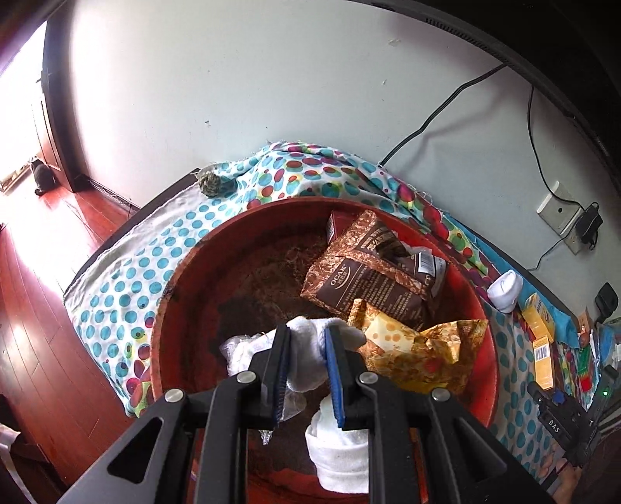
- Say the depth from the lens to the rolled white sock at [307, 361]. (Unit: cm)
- roughly 11.9 cm
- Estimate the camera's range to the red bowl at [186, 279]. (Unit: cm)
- roughly 18.1 cm
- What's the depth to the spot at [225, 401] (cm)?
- roughly 6.3 cm
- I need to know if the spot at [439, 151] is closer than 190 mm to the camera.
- no
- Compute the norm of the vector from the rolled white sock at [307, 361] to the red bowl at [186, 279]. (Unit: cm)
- roughly 12.4 cm
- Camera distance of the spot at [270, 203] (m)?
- roughly 0.244 m
